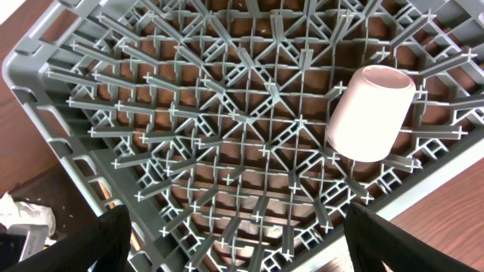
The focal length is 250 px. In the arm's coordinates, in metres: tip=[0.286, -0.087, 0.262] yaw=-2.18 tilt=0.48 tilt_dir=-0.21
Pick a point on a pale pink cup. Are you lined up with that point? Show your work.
Pale pink cup: pixel (364, 127)
Where the gripper would land: (277, 161)
Error right in the image ≈ 0.093 m
Error up in the image ≈ 0.045 m
Image right, in the arm's axes = (cos(yaw), sin(yaw)) = (cos(-2.18), sin(-2.18)) = (-0.572, -0.820)
Image up, in the arm's axes = (-sin(yaw), cos(yaw)) = (0.820, -0.572)
Move = error right × image right + error up × image up = 0.093 × (-0.572, -0.820) + 0.045 × (0.820, -0.572) = (-0.016, -0.102) m
Target = tip + move = (0.286, -0.087) + (-0.016, -0.102) = (0.270, -0.189) m
Distance to move = √((-0.016)² + (-0.102)²) = 0.103 m
Lined up (within 0.02 m)? 0.103 ≥ 0.02, so no
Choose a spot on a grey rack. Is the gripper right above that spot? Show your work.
Grey rack: pixel (69, 80)
Where the gripper would land: (277, 161)
Error right in the image ≈ -0.310 m
Error up in the image ≈ 0.119 m
Image right, in the arm's axes = (cos(yaw), sin(yaw)) = (cos(-2.18), sin(-2.18)) = (-0.572, -0.820)
Image up, in the arm's axes = (-sin(yaw), cos(yaw)) = (0.820, -0.572)
Move = error right × image right + error up × image up = -0.310 × (-0.572, -0.820) + 0.119 × (0.820, -0.572) = (0.275, 0.186) m
Target = tip + move = (0.286, -0.087) + (0.275, 0.186) = (0.561, 0.099) m
Distance to move = √(0.275² + 0.186²) = 0.332 m
Lined up (within 0.02 m)? 0.332 ≥ 0.02, so no
